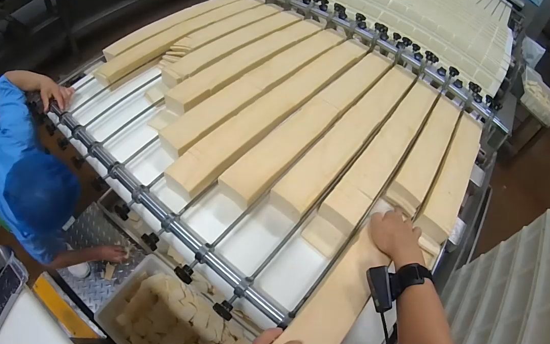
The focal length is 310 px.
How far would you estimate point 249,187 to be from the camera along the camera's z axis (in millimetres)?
583

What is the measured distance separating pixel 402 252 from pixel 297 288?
194 millimetres

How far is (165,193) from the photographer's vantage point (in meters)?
0.626

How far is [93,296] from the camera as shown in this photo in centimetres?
125.5

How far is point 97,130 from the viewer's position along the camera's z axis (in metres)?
0.705

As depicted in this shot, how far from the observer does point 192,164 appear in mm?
613

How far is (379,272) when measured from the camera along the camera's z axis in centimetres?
44.6

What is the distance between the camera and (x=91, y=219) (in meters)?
1.329

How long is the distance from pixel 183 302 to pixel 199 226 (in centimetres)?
78.5

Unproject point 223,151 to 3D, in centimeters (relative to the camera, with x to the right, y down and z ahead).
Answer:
(-10.5, -4.4, 63.8)

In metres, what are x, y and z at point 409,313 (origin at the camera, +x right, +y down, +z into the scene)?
(0.191, 0.190, 0.376)

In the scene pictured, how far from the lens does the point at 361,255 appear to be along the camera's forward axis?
1.733 ft

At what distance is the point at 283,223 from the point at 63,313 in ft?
4.444

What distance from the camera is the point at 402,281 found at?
41.9 centimetres

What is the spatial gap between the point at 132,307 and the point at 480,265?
152.5 cm

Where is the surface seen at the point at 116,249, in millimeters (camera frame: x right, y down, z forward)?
(-678, 304, 1180)
